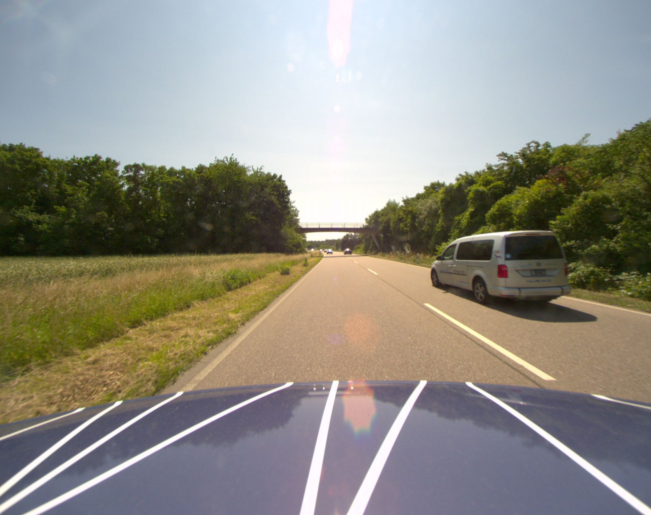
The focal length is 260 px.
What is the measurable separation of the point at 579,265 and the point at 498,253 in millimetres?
1901

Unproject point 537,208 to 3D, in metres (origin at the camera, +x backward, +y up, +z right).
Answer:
(-13.05, 2.56, 11.10)

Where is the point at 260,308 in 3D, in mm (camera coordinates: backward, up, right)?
(-7350, -1400, -1790)

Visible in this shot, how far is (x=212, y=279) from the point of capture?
397 inches

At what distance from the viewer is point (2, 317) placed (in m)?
4.67

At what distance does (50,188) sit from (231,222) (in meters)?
26.7

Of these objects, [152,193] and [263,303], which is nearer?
[263,303]

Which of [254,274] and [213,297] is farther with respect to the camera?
[254,274]

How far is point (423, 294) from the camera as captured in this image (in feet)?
29.1

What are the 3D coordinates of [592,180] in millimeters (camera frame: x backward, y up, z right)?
(-13036, 4055, 14159)

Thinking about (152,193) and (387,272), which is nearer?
(387,272)

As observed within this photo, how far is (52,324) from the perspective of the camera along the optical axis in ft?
14.1

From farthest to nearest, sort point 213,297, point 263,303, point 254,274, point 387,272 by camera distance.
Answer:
point 387,272
point 254,274
point 213,297
point 263,303

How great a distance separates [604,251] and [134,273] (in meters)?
12.9

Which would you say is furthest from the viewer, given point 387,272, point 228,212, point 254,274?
point 228,212

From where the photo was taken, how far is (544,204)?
1248 cm

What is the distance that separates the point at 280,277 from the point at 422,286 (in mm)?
8390

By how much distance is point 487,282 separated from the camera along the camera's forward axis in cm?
601

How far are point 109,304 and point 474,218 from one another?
77.6 ft

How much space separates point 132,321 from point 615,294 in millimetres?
8680

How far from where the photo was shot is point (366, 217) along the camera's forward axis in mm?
65991

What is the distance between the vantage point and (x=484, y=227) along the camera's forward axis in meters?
20.6

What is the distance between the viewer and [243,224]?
39757mm
